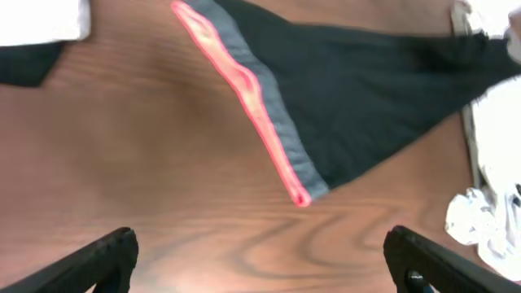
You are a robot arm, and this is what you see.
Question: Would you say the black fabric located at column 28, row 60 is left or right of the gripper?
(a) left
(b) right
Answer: a

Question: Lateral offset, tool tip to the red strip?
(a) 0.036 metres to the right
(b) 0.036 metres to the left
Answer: b

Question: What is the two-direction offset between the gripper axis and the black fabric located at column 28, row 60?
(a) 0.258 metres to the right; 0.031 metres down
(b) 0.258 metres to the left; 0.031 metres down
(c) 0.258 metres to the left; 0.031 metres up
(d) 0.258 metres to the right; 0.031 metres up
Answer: c

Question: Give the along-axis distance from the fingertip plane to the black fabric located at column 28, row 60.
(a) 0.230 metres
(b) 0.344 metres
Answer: a

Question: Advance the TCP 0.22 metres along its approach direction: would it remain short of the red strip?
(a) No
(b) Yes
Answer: b

